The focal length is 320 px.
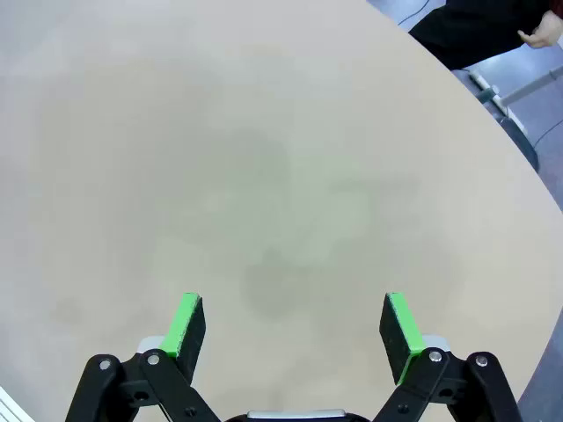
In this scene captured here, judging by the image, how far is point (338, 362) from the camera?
259mm

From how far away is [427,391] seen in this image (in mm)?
77

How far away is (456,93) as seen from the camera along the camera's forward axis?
1.058ft

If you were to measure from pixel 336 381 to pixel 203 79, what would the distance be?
0.300 metres

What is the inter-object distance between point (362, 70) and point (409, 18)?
1614 mm

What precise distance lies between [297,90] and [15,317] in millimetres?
346

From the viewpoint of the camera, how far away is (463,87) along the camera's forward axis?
327 millimetres

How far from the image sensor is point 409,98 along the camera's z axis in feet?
1.006

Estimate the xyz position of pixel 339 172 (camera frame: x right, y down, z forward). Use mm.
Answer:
(51, -40, 280)

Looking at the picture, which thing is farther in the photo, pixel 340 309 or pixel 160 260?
pixel 340 309

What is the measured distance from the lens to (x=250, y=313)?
0.826 feet

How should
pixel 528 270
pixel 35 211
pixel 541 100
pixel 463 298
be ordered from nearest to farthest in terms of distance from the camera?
pixel 35 211 → pixel 463 298 → pixel 528 270 → pixel 541 100

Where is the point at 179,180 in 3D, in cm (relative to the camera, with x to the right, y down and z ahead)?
(-8.6, -3.1, 25.5)

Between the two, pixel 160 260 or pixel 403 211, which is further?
pixel 403 211

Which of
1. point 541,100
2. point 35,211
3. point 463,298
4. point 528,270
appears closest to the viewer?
point 35,211

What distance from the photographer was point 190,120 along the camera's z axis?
0.860ft

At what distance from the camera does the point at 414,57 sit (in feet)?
1.044

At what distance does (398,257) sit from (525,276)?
202 millimetres

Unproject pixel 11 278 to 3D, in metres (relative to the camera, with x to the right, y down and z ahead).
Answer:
(-0.252, 0.056, 0.215)

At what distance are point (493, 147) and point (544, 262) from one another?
175 millimetres

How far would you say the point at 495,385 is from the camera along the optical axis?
0.073 meters

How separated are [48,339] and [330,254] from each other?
26.8 cm

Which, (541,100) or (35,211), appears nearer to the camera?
(35,211)
